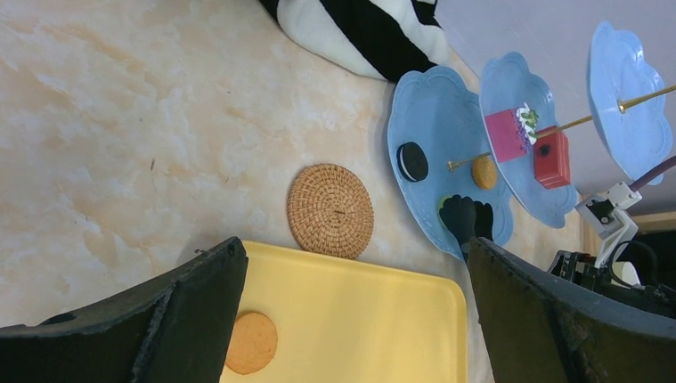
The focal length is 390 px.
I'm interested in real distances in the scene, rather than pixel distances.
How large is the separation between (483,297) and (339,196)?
0.255 m

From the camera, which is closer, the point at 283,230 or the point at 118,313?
the point at 118,313

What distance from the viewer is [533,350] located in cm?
9.2

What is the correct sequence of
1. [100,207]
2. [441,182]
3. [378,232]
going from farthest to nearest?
[441,182], [378,232], [100,207]

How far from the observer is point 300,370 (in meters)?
0.310

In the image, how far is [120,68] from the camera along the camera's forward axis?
28.6 cm

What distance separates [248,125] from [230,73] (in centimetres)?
4.7

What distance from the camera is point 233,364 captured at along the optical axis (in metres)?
0.273

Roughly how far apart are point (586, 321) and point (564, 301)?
1.2 cm

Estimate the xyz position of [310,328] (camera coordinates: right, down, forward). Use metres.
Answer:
(-0.023, 0.115, 0.324)

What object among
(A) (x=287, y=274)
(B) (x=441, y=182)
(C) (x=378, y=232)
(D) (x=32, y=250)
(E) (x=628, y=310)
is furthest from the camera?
(B) (x=441, y=182)

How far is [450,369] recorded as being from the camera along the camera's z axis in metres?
0.416

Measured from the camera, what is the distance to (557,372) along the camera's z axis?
80 millimetres

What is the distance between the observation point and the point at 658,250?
2.351 ft

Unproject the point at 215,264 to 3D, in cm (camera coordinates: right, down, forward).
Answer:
(-3.8, 2.3, 11.9)

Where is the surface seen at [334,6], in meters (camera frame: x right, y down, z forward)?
(-0.003, -0.181, 0.378)

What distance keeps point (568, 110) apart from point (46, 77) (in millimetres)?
709

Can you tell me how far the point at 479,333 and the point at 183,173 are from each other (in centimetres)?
39.2

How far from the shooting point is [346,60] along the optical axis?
409 mm

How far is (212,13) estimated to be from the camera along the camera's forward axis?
340 millimetres

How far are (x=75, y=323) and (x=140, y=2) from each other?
30.8 cm

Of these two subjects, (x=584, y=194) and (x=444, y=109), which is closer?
(x=444, y=109)

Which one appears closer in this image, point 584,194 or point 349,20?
point 349,20
